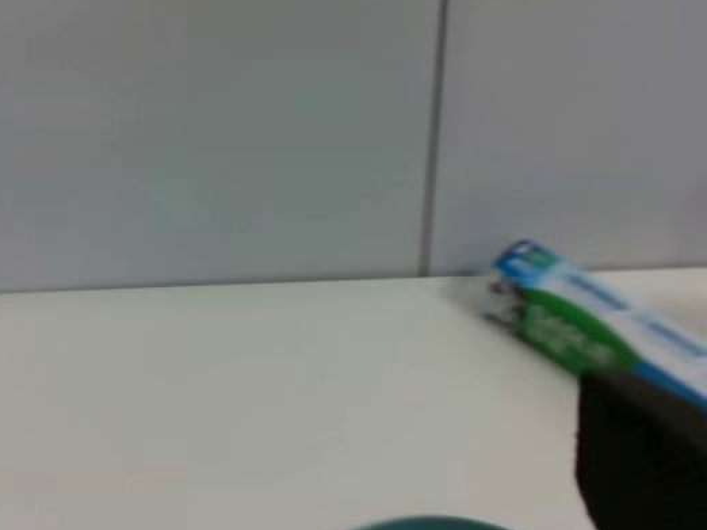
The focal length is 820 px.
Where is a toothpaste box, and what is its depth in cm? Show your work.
Position in the image: (599, 325)
Opposite edges: (578, 373), (623, 298)
Size in the image = sqrt((623 - 578)^2 + (373 - 298)^2) = 87 px
Physical size ≈ 6.4 cm
Depth = focal length * physical size / size in the image = 820 * 6.4 / 87 = 60.3 cm
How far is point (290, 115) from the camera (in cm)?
59.3
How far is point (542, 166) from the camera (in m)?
0.622
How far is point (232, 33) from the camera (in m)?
0.553
